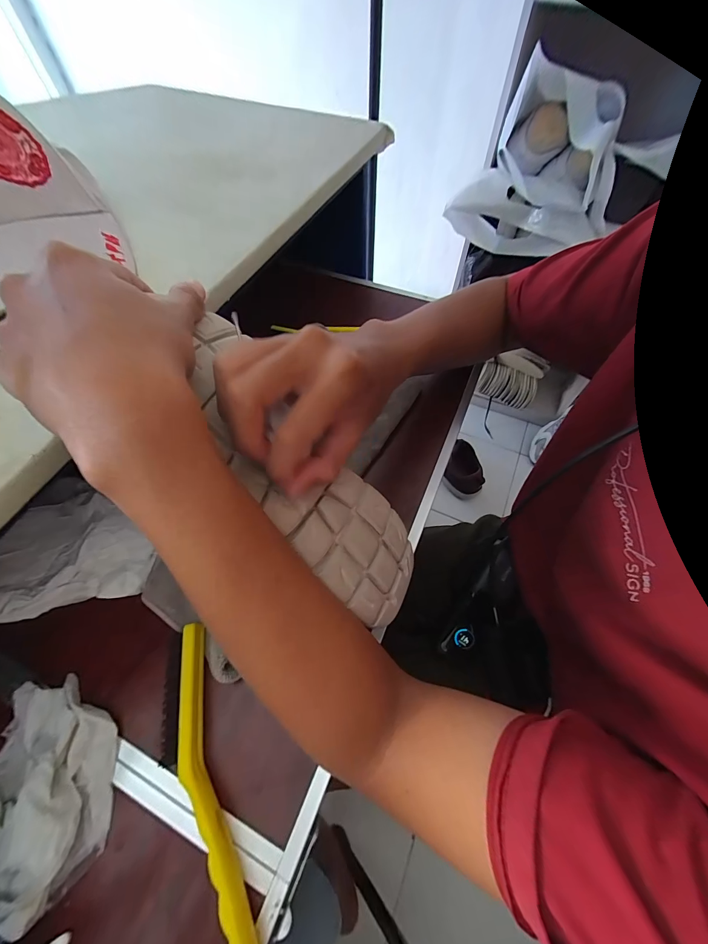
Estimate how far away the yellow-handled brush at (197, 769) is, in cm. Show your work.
Edges: (182, 630), (237, 943)
Actual span parallel to the image plane ≈ 22.3 cm
Span in the image = √((237 − 182)² + (943 − 630)²) = 318 px
Focal length ≈ 340 px
Distance from the camera = focal length × actual span / span in the image = 340 × 22.3 / 318 = 23.8 cm
